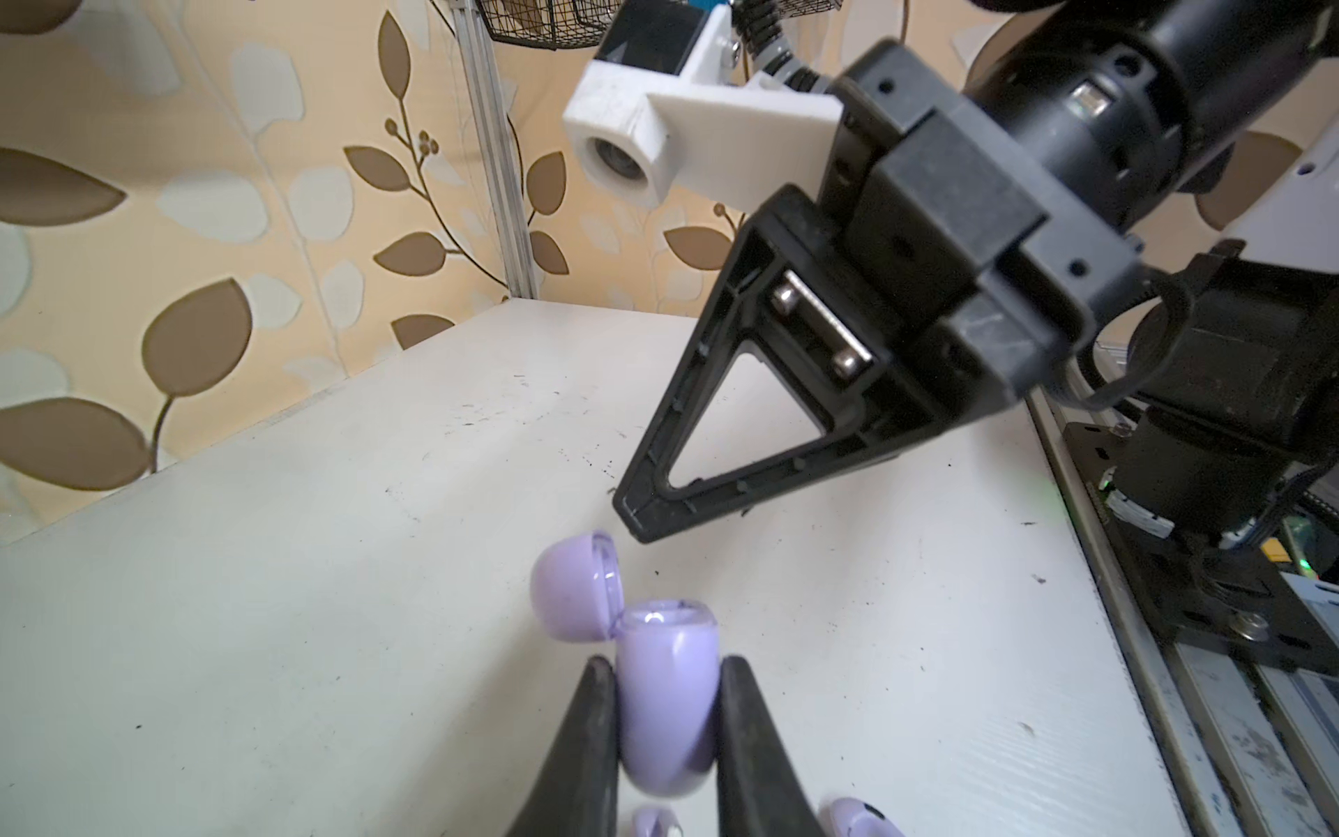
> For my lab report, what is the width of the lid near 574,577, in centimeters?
2
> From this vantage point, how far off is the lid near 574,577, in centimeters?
9
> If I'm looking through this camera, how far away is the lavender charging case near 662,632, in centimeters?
8
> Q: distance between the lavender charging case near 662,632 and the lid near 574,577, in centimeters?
2
